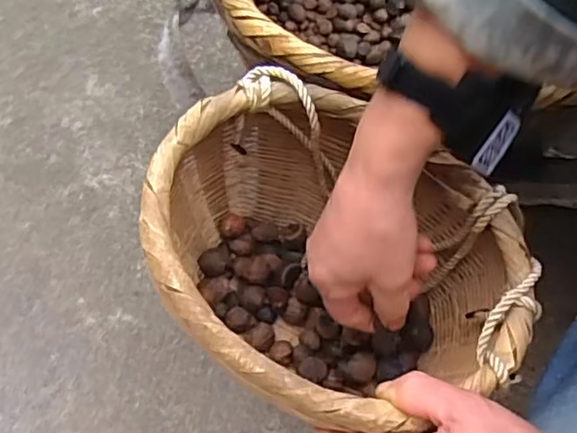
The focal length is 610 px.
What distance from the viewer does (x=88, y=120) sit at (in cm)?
78.1

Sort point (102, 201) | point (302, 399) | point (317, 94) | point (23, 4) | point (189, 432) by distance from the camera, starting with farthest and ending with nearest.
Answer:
1. point (23, 4)
2. point (102, 201)
3. point (189, 432)
4. point (317, 94)
5. point (302, 399)

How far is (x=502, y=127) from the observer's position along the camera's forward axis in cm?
35.9

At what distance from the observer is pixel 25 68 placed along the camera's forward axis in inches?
31.75

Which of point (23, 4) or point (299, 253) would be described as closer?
point (299, 253)

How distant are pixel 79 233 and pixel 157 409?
0.226 metres

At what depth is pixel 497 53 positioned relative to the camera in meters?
0.296

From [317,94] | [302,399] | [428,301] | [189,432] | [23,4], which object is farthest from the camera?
[23,4]

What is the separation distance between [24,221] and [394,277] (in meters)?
0.546

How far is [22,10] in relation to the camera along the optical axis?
836 millimetres

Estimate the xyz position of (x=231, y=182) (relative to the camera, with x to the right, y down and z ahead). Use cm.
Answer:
(-4.7, -2.8, 50.0)

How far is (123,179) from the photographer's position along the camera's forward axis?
754 millimetres

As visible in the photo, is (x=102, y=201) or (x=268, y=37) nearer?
(x=268, y=37)

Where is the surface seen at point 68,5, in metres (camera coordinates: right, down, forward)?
(-0.298, -0.286, 0.830)

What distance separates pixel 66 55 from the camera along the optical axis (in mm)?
818

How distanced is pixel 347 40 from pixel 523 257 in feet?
1.127

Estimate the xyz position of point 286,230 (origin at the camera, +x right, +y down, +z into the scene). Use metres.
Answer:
(-0.001, 0.012, 0.515)

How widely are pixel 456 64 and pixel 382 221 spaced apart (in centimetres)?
9.5

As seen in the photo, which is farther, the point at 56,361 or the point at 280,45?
the point at 56,361

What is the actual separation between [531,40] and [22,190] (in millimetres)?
650

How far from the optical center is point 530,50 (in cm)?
29.5

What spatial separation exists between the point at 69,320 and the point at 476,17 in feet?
1.924

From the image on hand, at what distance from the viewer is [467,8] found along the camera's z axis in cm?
28.4
